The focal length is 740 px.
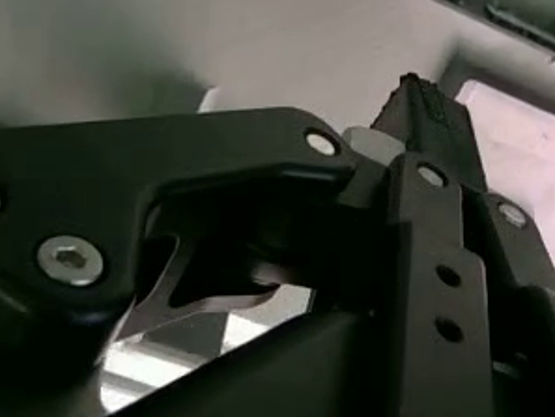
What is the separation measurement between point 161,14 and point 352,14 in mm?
58

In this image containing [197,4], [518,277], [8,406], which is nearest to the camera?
[8,406]

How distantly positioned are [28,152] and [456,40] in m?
0.163

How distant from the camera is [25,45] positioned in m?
0.241

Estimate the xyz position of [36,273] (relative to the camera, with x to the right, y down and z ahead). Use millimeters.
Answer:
(-24, 6, 77)

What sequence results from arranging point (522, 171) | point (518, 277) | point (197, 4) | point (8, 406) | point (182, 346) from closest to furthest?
point (8, 406) → point (518, 277) → point (197, 4) → point (522, 171) → point (182, 346)

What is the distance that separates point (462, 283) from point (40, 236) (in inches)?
2.01

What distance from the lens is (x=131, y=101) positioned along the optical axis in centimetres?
24.8

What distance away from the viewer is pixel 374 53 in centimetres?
22.8

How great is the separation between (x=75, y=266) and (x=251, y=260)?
42 millimetres

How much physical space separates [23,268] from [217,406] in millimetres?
24

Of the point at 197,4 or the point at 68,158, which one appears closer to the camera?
the point at 68,158

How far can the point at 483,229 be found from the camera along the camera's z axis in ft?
0.400

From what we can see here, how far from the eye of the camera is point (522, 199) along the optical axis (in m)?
0.254

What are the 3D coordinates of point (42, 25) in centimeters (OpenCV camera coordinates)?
(-7.2, -5.7, 23.6)

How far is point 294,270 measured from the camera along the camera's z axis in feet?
0.393

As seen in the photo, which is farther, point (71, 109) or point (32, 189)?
point (71, 109)

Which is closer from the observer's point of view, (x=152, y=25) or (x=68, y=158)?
(x=68, y=158)

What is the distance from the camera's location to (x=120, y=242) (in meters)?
0.084

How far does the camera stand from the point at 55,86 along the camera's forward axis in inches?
9.76

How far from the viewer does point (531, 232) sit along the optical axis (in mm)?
127

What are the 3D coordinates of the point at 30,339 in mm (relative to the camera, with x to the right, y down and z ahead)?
(-24, 13, 75)

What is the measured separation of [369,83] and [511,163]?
57mm
